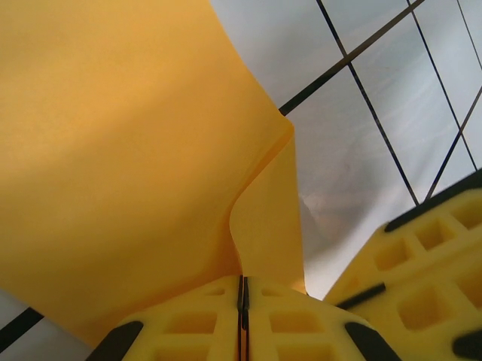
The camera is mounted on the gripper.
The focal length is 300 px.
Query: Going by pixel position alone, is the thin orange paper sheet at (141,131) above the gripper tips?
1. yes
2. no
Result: 1.
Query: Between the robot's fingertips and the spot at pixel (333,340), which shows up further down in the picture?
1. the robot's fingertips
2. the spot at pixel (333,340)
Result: 2.
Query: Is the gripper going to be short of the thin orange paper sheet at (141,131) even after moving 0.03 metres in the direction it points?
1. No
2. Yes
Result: 1.
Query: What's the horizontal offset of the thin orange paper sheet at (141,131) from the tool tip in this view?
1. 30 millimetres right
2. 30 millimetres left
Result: 2.
